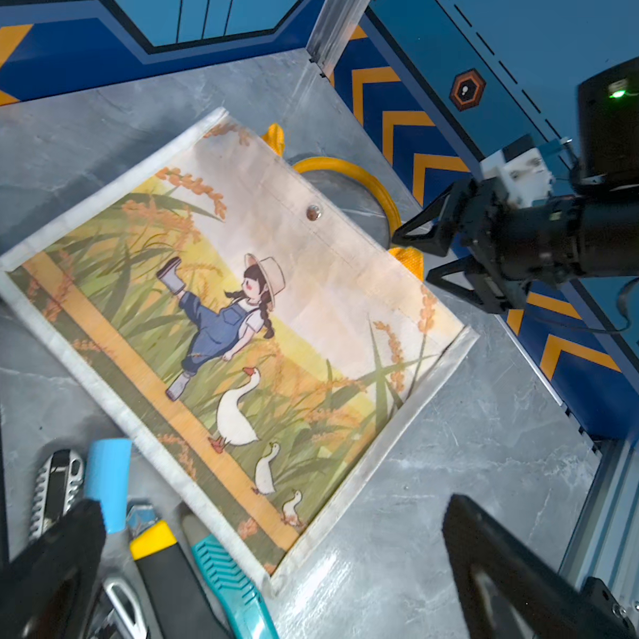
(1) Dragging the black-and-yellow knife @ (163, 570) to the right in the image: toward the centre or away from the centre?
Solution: toward the centre
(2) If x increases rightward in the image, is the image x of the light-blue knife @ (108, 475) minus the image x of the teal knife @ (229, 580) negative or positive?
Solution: negative
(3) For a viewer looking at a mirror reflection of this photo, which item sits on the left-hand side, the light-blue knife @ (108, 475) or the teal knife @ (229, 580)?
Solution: the teal knife
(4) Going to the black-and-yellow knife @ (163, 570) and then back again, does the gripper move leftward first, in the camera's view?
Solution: yes
